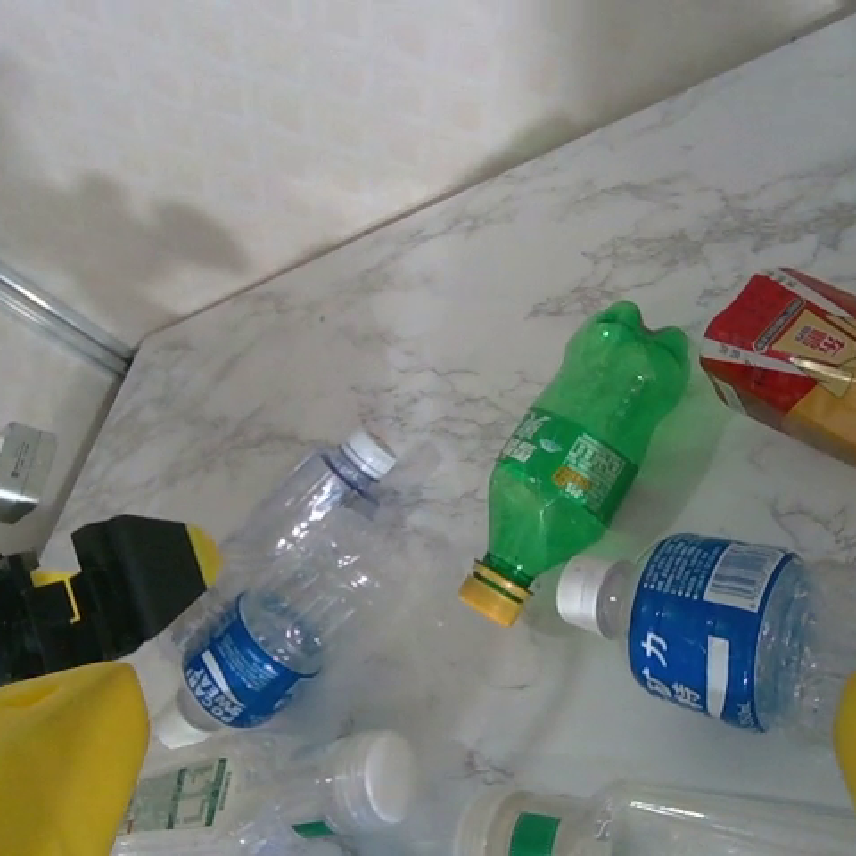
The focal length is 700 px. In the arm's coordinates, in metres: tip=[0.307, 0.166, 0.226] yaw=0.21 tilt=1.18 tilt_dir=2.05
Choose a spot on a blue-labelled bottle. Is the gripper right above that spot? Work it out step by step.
Blue-labelled bottle: pixel (737, 632)
Where the gripper would land: below the image
Gap right in the image ≈ 0.000 m
Gap up in the image ≈ 0.061 m
Image right, in the arm's axes = (cos(yaw), sin(yaw)) = (cos(0.21), sin(0.21)) = (0.978, 0.208)
Image up, in the arm's axes = (-sin(yaw), cos(yaw)) = (-0.208, 0.978)
Move = gap right × image right + gap up × image up = 0.000 × (0.978, 0.208) + 0.061 × (-0.208, 0.978) = (-0.013, 0.060) m
Goal = tip + move = (0.307, 0.166) + (-0.013, 0.060) = (0.294, 0.226) m
Length of the move = √((-0.013)² + 0.060²) = 0.061 m
Lined up (within 0.02 m)? 0.061 ≥ 0.02, so no
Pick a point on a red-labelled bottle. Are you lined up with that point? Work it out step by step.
Red-labelled bottle: pixel (844, 375)
Where the gripper would land: below the image
Gap right in the image ≈ 0.058 m
Gap up in the image ≈ 0.147 m
Image right, in the arm's axes = (cos(yaw), sin(yaw)) = (cos(0.21), sin(0.21)) = (0.978, 0.208)
Image up, in the arm's axes = (-sin(yaw), cos(yaw)) = (-0.208, 0.978)
Move = gap right × image right + gap up × image up = 0.058 × (0.978, 0.208) + 0.147 × (-0.208, 0.978) = (0.026, 0.156) m
Goal = tip + move = (0.307, 0.166) + (0.026, 0.156) = (0.333, 0.322) m
Length of the move = √(0.026² + 0.156²) = 0.158 m
Lined up (within 0.02 m)? 0.158 ≥ 0.02, so no
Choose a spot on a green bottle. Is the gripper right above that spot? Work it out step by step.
Green bottle: pixel (585, 455)
Where the gripper would land: below the image
Gap right in the image ≈ -0.049 m
Gap up in the image ≈ 0.157 m
Image right, in the arm's axes = (cos(yaw), sin(yaw)) = (cos(0.21), sin(0.21)) = (0.978, 0.208)
Image up, in the arm's axes = (-sin(yaw), cos(yaw)) = (-0.208, 0.978)
Move = gap right × image right + gap up × image up = -0.049 × (0.978, 0.208) + 0.157 × (-0.208, 0.978) = (-0.081, 0.143) m
Goal = tip + move = (0.307, 0.166) + (-0.081, 0.143) = (0.226, 0.309) m
Length of the move = √((-0.081)² + 0.143²) = 0.164 m
Lined up (within 0.02 m)? 0.164 ≥ 0.02, so no
